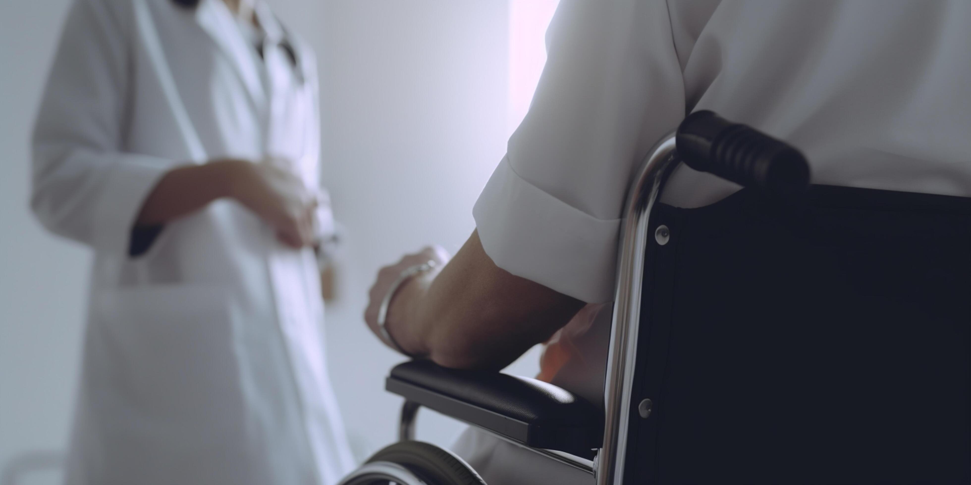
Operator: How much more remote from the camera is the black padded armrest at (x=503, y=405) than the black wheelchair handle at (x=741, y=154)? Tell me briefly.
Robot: Around 5.0 in deeper.
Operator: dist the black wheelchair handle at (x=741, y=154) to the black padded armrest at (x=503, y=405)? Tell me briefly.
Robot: ~9.5 in
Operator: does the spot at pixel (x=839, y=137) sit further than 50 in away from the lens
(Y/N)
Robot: N
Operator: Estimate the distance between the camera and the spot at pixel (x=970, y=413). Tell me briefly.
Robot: Depth: 21.9 in.
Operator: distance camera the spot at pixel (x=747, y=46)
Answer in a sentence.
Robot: The spot at pixel (x=747, y=46) sits about 21.5 in away.
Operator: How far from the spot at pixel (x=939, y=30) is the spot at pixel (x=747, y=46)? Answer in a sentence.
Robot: It comes to 5.3 in.
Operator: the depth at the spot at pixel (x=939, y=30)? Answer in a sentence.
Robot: The spot at pixel (x=939, y=30) sits about 21.8 in away.
